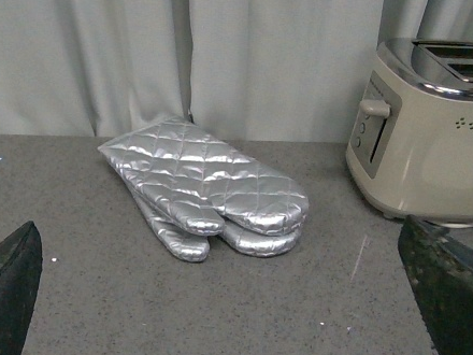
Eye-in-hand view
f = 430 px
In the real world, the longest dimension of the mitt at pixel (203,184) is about 28 centimeters.
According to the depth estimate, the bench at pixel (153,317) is 41 centimeters from the camera.
